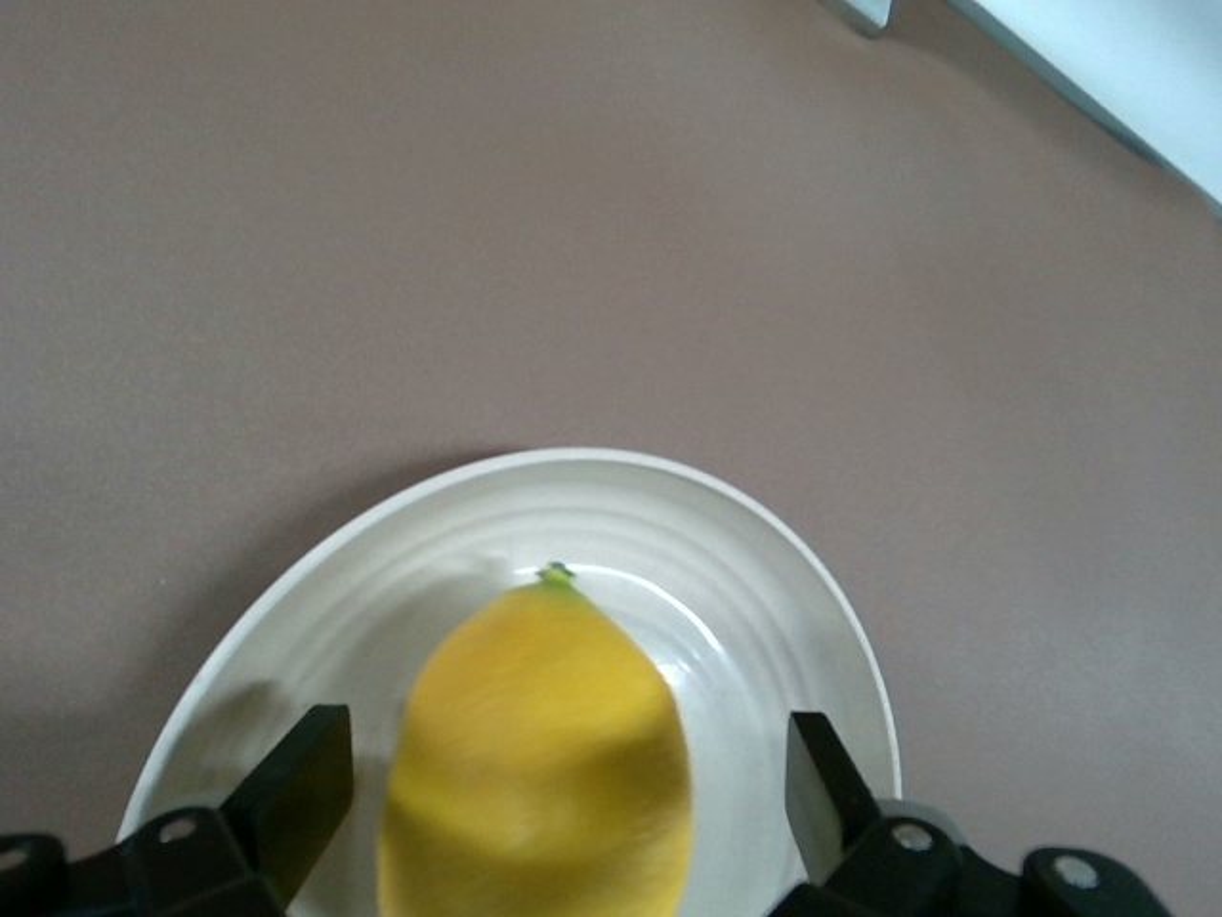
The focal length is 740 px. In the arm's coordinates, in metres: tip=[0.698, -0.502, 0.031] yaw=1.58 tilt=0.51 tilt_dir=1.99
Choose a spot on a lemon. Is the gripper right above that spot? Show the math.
Lemon: pixel (541, 784)
Where the gripper would land: (570, 746)
Gap right in the image ≈ -0.016 m
Gap up in the image ≈ 0.001 m
Image right, in the arm's axes = (cos(yaw), sin(yaw)) = (cos(1.58), sin(1.58)) = (-0.009, 1.000)
Image up, in the arm's axes = (-sin(yaw), cos(yaw)) = (-1.000, -0.009)
Move = gap right × image right + gap up × image up = -0.016 × (-0.009, 1.000) + 0.001 × (-1.000, -0.009) = (-0.001, -0.016) m
New position = tip + move = (0.698, -0.502) + (-0.001, -0.016) = (0.697, -0.518) m
Length of the move = √((-0.001)² + (-0.016)²) = 0.016 m
Lined up (within 0.02 m)? 0.016 < 0.02, so yes
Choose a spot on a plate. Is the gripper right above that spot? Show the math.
Plate: pixel (732, 606)
Where the gripper would land: (570, 746)
Gap right in the image ≈ 0.058 m
Gap up in the image ≈ 0.026 m
Image right, in the arm's axes = (cos(yaw), sin(yaw)) = (cos(1.58), sin(1.58)) = (-0.009, 1.000)
Image up, in the arm's axes = (-sin(yaw), cos(yaw)) = (-1.000, -0.009)
Move = gap right × image right + gap up × image up = 0.058 × (-0.009, 1.000) + 0.026 × (-1.000, -0.009) = (-0.027, 0.058) m
New position = tip + move = (0.698, -0.502) + (-0.027, 0.058) = (0.671, -0.444) m
Length of the move = √((-0.027)² + 0.058²) = 0.064 m
Lined up (within 0.02 m)? 0.064 ≥ 0.02, so no
